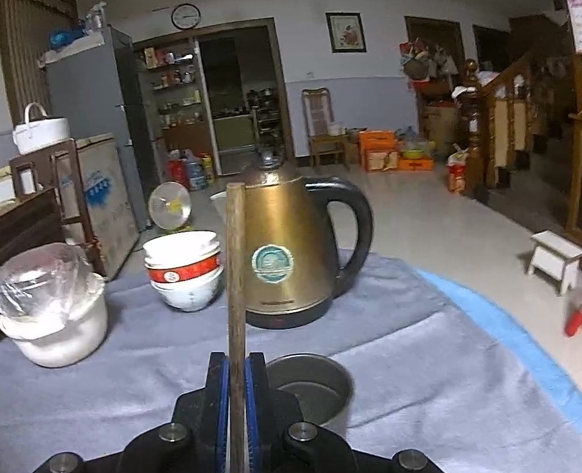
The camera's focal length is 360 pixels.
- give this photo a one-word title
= household
- Which of the spot at pixel (195,107) and the brass kettle at (284,254) is the camera farther from?
= spot at pixel (195,107)
- checking depth order, the grey-clothed table at (429,381) or the grey metal utensil cup at (310,390) nearer the camera?
= grey metal utensil cup
- how about the plastic bag at (53,318), is it farther than 88 centimeters from the camera
Return a boolean.
= false
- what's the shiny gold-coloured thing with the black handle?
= a kettle
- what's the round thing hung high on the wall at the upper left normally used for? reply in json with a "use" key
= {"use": "telling the time"}
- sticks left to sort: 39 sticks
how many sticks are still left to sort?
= there are 39 sticks left to sort.
